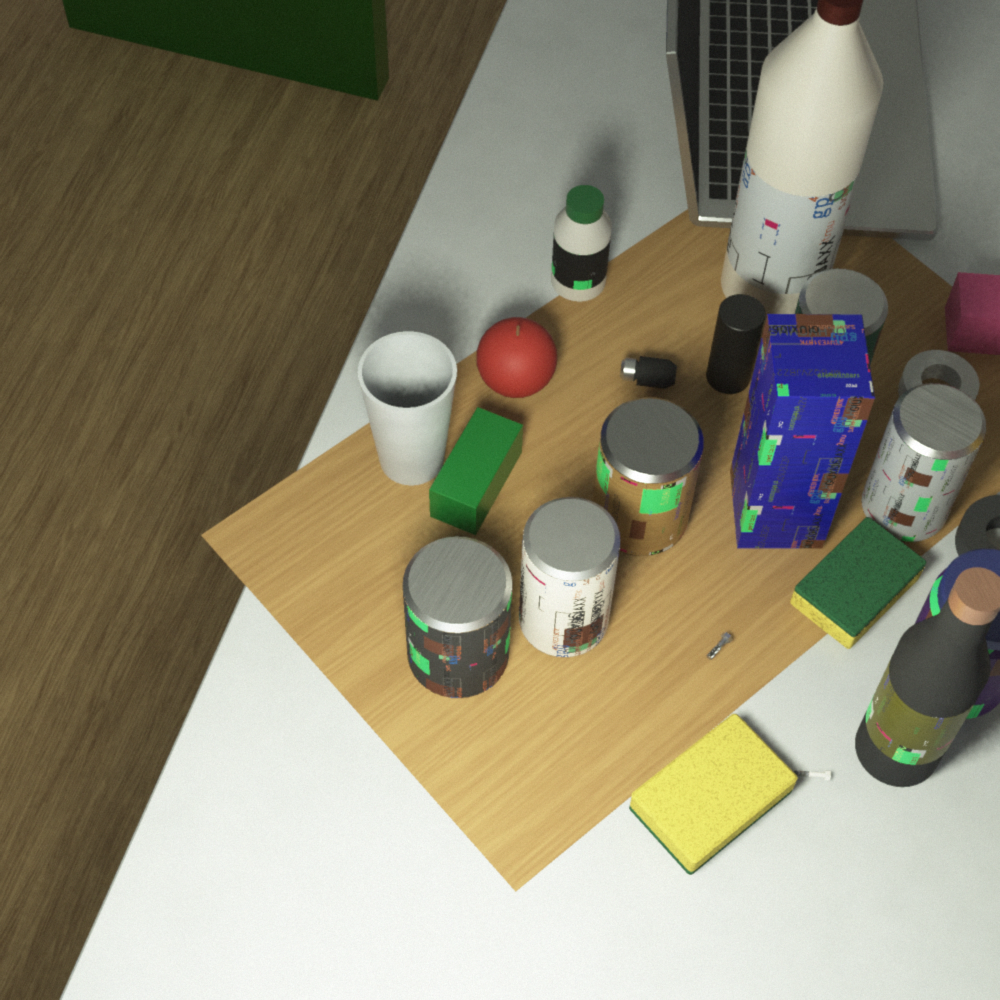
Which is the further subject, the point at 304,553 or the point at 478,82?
the point at 478,82

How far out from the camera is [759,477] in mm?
1196

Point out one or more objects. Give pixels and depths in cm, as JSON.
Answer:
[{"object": "plug", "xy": [649, 371], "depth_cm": 134.2}, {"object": "can", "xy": [457, 616], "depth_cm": 112.2}]

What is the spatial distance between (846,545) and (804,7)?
0.593 m

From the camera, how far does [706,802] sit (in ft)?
3.756

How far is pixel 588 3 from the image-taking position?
62.86 inches

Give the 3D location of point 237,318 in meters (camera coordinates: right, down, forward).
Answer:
(-0.386, -0.267, 2.483)

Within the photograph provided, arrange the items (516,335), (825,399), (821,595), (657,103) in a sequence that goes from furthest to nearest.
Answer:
1. (657,103)
2. (516,335)
3. (821,595)
4. (825,399)

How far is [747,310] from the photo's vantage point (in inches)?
51.04

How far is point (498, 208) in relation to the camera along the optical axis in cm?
145.9

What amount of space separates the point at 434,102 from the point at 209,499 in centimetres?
81.2

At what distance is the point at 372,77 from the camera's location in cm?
267.6

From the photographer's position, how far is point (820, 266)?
52.91 inches

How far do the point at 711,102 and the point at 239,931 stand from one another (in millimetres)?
835

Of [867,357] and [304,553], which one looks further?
[304,553]

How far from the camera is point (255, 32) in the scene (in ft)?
8.767

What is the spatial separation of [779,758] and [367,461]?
1.290 ft

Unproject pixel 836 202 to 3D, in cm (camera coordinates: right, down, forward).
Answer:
(25.5, -22.5, 127.9)
